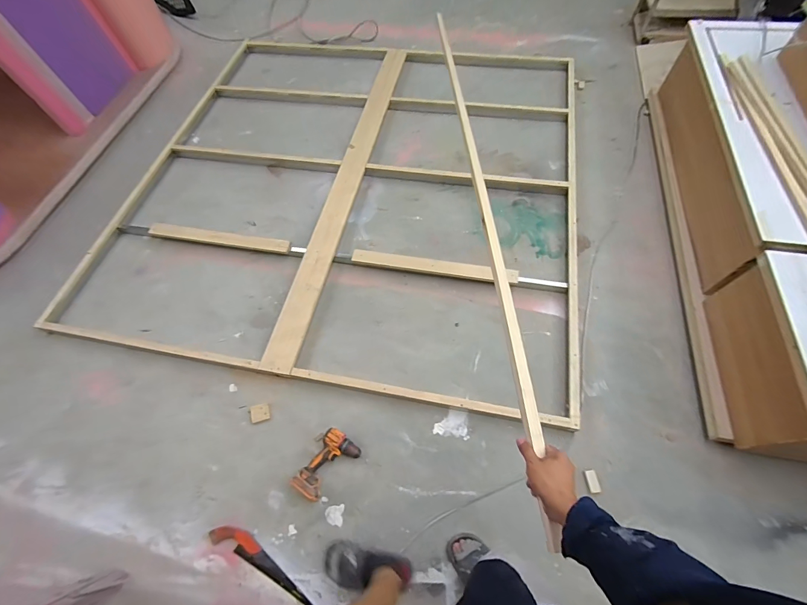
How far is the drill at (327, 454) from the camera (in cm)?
130.1
